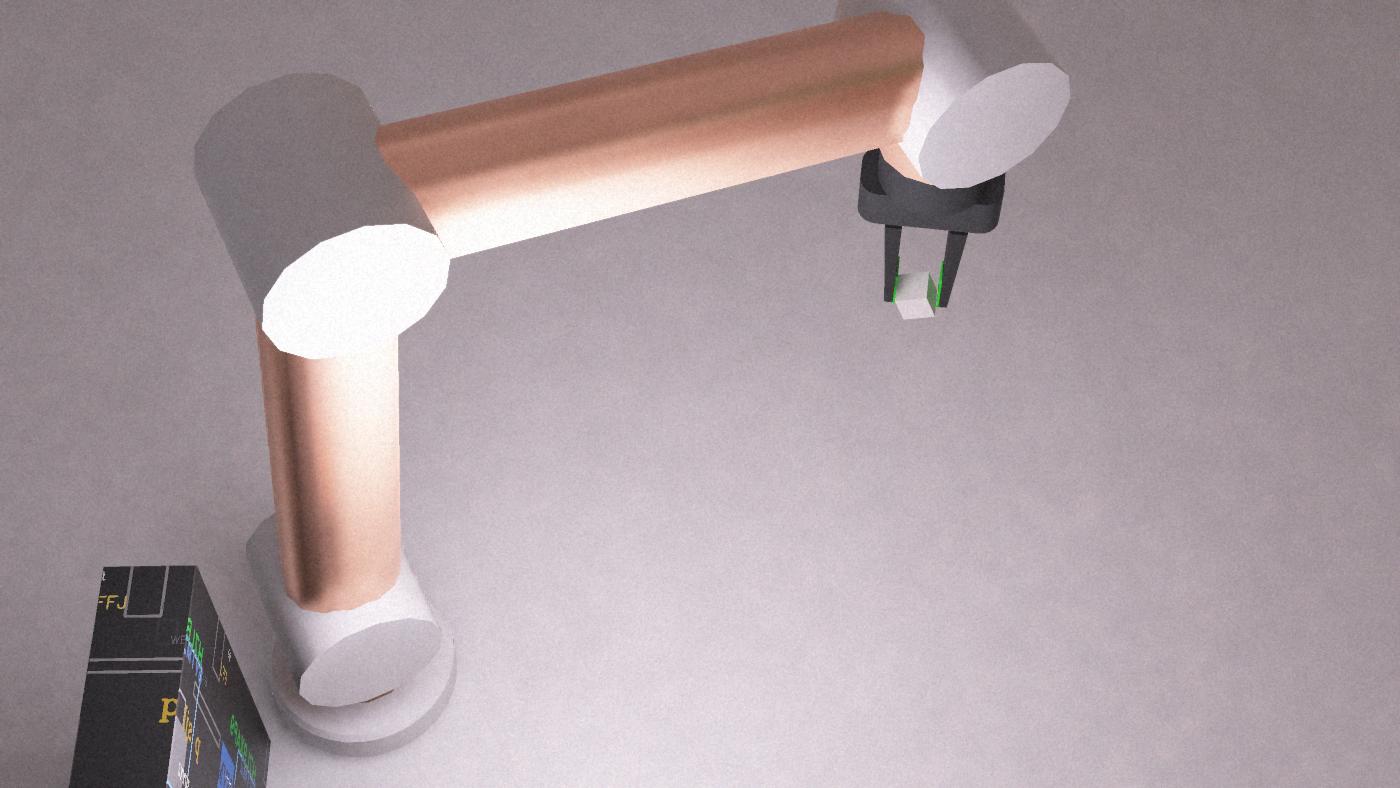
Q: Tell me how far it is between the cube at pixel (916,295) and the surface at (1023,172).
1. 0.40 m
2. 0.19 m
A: 1
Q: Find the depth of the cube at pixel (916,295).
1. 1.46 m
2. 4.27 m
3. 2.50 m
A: 1
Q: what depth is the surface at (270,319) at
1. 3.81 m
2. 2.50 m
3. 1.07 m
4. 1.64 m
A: 3
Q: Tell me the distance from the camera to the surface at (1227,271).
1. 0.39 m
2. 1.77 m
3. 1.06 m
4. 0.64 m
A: 2
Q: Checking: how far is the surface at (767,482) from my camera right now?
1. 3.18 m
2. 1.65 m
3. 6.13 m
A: 2
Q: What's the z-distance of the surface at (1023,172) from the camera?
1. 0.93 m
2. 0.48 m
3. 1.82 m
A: 3
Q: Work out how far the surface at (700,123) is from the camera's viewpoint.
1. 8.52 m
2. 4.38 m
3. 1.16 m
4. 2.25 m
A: 3
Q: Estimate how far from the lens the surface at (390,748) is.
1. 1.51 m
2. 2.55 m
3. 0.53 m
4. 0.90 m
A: 1
